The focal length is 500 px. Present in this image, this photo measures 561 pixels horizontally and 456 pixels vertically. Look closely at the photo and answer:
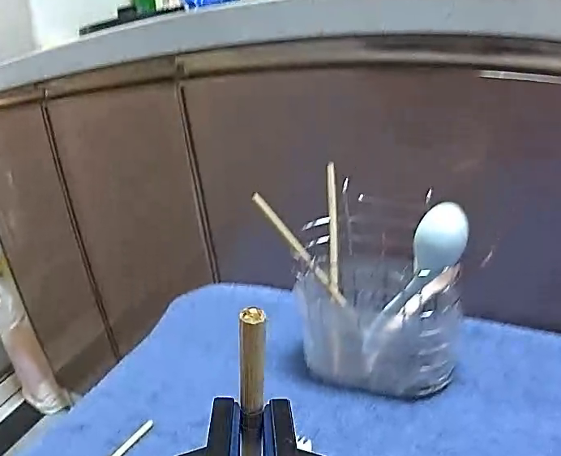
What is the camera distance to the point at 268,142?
1.744 feet

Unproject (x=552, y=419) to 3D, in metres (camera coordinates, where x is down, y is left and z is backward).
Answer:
(0.155, -0.235, -0.357)

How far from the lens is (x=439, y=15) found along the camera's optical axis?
39.2 cm

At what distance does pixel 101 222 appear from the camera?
707 mm

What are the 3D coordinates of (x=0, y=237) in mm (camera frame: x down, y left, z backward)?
(8, 542, -864)

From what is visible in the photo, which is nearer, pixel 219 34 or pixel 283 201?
pixel 219 34

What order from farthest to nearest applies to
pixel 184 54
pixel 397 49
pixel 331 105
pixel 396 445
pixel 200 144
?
1. pixel 200 144
2. pixel 184 54
3. pixel 331 105
4. pixel 397 49
5. pixel 396 445

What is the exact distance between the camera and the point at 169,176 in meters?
0.61

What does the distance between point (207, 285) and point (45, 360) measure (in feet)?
1.92

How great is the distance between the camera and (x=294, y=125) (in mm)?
509

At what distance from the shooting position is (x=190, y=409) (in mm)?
431

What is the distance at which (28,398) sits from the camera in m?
1.08

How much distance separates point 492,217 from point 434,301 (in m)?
0.14

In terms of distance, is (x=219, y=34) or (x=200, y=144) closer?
(x=219, y=34)

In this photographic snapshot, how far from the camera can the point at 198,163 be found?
1.916ft

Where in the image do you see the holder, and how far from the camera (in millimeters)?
(381, 332), 394 millimeters

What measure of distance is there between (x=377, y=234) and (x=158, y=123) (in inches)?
11.35

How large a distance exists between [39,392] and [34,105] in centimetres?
71.8
